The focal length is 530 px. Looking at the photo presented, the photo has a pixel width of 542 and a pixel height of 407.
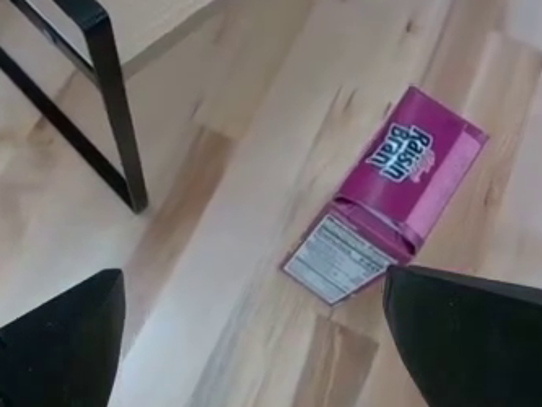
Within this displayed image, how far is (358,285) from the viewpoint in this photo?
0.282m

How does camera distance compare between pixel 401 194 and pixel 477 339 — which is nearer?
pixel 477 339

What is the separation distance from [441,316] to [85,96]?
1.084ft

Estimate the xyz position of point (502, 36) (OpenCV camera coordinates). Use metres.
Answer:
(0.179, -0.131, 0.436)

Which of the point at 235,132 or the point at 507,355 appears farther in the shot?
the point at 235,132

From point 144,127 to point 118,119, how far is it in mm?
131

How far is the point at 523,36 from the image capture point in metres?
0.439

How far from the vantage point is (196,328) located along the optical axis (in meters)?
0.316

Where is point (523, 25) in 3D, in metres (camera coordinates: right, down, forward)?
(0.198, -0.142, 0.443)

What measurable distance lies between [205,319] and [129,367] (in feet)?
0.174

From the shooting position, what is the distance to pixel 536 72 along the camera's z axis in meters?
0.427

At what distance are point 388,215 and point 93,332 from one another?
0.532 feet

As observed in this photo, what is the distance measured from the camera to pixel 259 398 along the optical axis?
30.7 cm

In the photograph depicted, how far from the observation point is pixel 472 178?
38.3cm

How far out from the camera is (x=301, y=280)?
12.75 inches

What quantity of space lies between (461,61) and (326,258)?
23.3 centimetres

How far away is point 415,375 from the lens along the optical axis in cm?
9.9

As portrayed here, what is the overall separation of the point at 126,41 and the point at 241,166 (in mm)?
164

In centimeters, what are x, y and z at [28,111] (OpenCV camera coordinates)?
(-17.1, -6.5, 35.1)

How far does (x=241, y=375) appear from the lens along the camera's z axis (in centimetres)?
31.0

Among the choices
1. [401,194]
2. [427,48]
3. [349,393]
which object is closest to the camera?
[401,194]

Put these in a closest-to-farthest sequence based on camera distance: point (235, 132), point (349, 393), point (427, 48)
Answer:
point (349, 393) < point (235, 132) < point (427, 48)

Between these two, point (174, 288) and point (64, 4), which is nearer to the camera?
point (64, 4)
